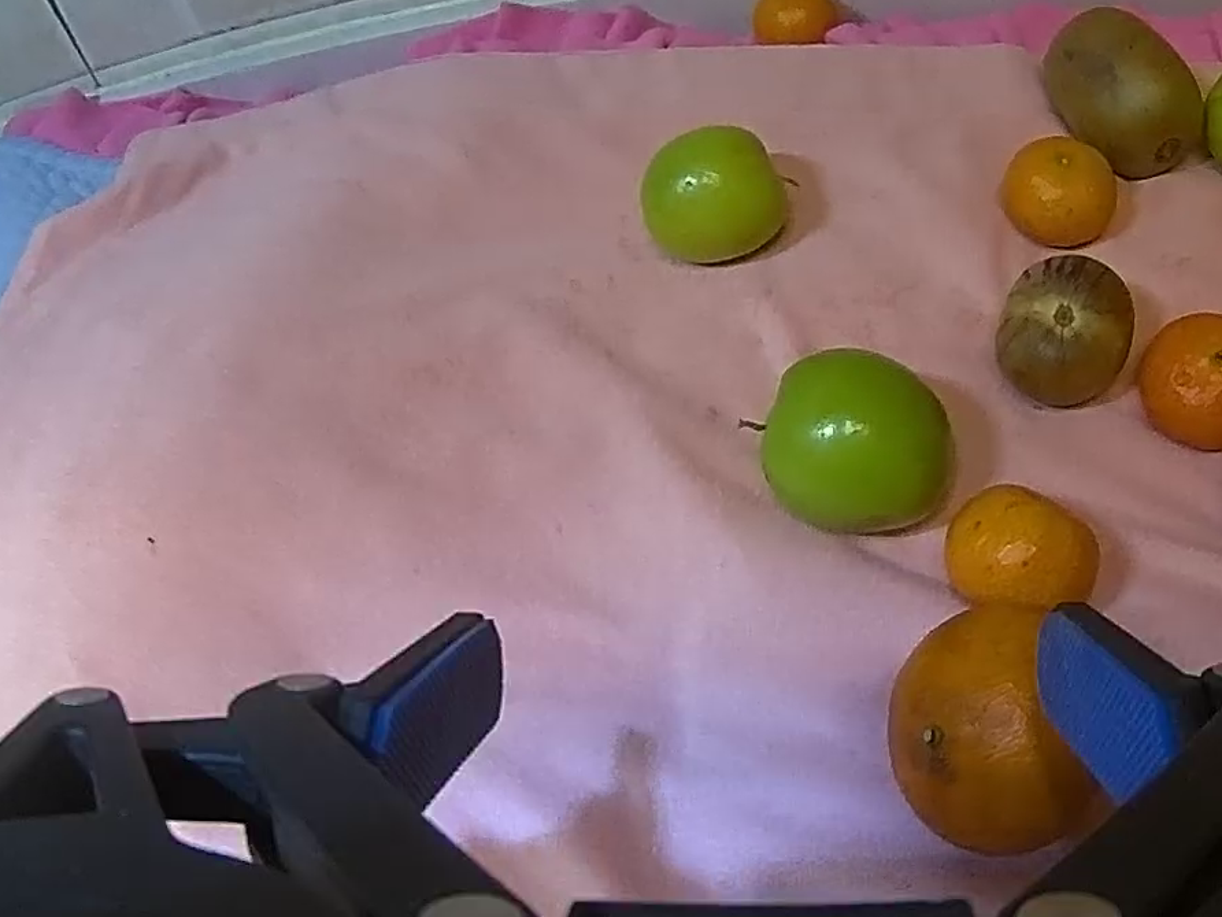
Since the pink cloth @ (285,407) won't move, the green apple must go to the left in the image to meet it.
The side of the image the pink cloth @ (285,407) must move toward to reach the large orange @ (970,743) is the right.
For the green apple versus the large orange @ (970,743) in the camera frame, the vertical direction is up.
